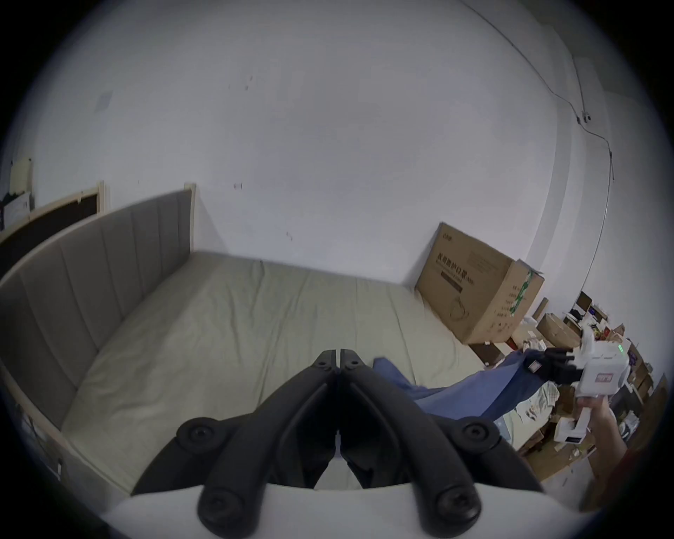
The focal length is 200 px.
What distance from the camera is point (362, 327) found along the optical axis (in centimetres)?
79.9

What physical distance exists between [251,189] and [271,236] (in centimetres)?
28.2

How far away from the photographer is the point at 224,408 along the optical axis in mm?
354

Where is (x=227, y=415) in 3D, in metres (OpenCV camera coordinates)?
(-0.257, 0.341, 0.341)

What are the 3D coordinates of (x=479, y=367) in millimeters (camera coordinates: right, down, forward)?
(669, 455, 709)

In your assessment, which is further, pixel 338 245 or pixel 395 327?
pixel 338 245

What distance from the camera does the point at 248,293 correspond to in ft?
2.582

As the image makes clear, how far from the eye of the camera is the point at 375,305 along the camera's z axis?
39.17 inches

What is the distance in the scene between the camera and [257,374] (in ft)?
1.566

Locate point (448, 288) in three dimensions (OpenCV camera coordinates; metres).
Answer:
(0.655, 0.108, 1.060)

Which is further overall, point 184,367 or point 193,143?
point 193,143

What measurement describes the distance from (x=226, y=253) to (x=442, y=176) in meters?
1.393

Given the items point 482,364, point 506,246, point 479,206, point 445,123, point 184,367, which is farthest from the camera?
point 506,246

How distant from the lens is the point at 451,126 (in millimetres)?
899

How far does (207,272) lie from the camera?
0.825 meters

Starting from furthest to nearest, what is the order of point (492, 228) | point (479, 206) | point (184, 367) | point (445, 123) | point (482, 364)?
point (492, 228) → point (479, 206) → point (445, 123) → point (482, 364) → point (184, 367)

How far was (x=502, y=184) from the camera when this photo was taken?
110.7cm

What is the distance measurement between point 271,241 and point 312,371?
1.072 metres

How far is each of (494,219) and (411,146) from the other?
93.0cm

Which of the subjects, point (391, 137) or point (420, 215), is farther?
point (420, 215)

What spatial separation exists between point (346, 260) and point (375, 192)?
1.433 feet

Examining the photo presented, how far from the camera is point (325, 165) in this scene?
36.98 inches

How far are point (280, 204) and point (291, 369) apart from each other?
0.808 meters
